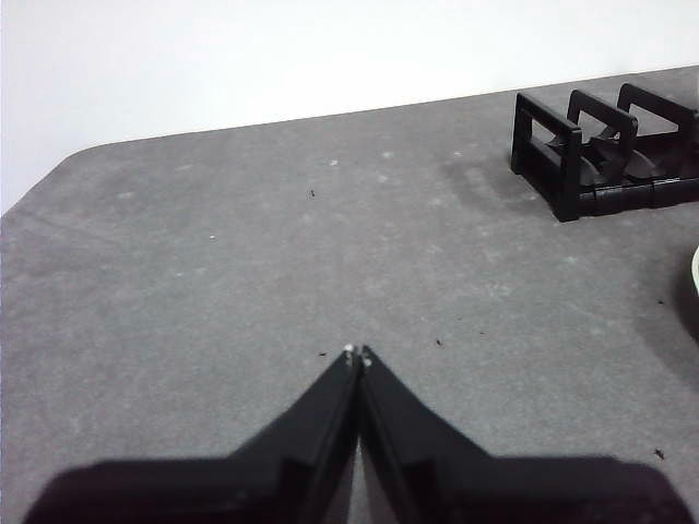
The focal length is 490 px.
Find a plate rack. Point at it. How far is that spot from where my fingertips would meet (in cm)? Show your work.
Where the fingertips would meet: at (357, 363), depth: about 13.3 cm
Plate rack: at (594, 152), depth: about 48.4 cm
Forward = object depth - fingertip depth = 48.4 - 13.3 = 35.1 cm
Right of the fingertips: about 23.0 cm
Down from the fingertips: about -13.5 cm
Straight-line distance = sqrt(forward^2 + right^2 + down^2) = sqrt(35.1^2 + 23.0^2 + (-13.5)^2) = 44.1 cm
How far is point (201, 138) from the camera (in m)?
0.728
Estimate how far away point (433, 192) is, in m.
0.498
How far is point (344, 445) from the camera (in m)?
0.103
